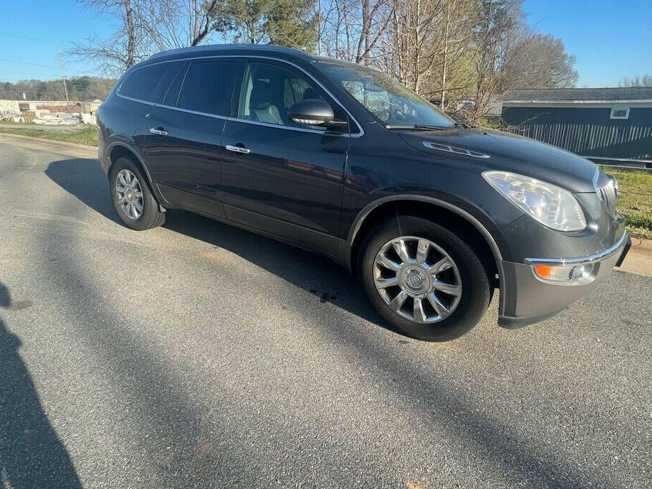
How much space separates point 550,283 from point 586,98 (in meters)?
24.1

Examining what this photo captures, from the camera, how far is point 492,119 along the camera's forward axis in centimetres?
1727

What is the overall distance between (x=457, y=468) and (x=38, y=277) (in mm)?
3514

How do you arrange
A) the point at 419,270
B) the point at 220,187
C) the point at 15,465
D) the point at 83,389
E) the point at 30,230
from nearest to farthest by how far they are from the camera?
the point at 15,465 → the point at 83,389 → the point at 419,270 → the point at 220,187 → the point at 30,230

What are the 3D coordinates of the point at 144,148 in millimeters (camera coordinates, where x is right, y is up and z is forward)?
(-1932, 1028, 4158)

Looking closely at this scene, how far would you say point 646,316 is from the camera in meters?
3.11

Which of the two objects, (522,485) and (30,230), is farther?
(30,230)

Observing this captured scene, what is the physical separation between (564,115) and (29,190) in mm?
23299

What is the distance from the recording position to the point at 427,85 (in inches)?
373

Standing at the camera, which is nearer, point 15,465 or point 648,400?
point 15,465

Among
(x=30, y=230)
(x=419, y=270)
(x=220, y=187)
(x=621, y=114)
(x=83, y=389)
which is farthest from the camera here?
(x=621, y=114)

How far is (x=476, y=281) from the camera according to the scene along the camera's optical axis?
2438 mm

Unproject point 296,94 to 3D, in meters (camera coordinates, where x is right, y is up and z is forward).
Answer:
(-0.24, 1.24, 3.20)

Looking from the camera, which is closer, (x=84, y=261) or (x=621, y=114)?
(x=84, y=261)

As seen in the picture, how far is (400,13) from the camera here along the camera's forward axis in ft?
26.9

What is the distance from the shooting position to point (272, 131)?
3.12 metres

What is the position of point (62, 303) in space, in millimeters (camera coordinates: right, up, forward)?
(-1984, -435, 3051)

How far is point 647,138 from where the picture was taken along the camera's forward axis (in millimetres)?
19056

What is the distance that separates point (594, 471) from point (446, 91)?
9106mm

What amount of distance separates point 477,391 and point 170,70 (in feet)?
13.1

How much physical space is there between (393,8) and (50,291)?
7.99 m

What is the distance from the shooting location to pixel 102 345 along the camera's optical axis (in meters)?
2.59

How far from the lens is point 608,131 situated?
19862 millimetres
